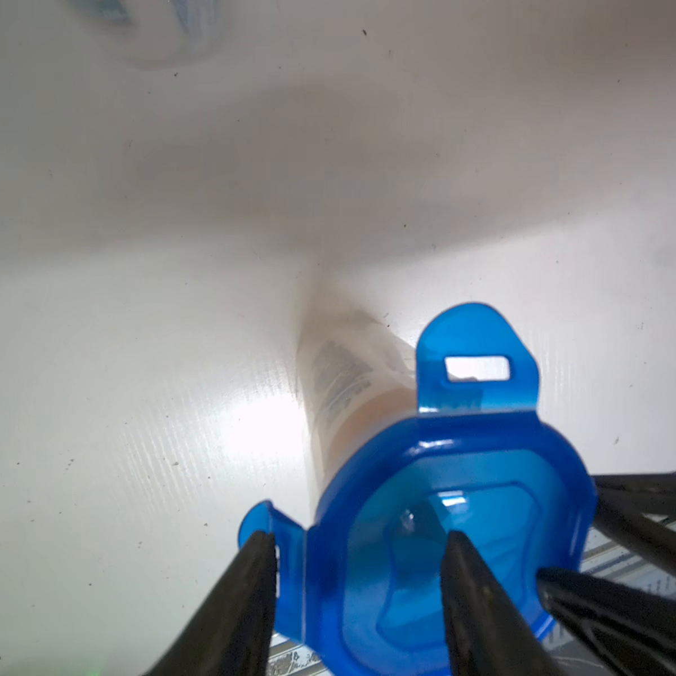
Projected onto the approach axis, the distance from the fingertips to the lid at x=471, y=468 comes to 0.3 inches.
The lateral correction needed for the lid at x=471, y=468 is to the right.
